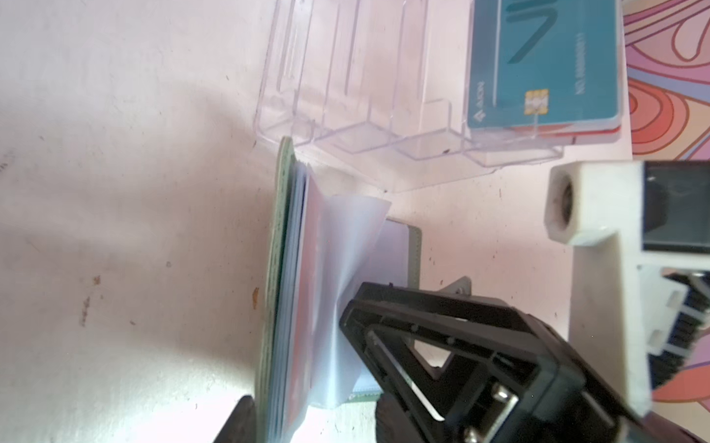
[request] What's the range from the camera to the teal card at (547, 40)? Tell me briefly.
[reply] 158 mm.
[request] pixel (291, 197) further from lens than pixel (196, 152)
[reply] no
[request] From this vantage point, how far off is pixel (129, 111)? Tell me briefly.
[reply] Estimated at 127 mm.
[request] How far is pixel (494, 246) from where the picture was taken? Tell me briefly.
[reply] Maybe 303 mm.
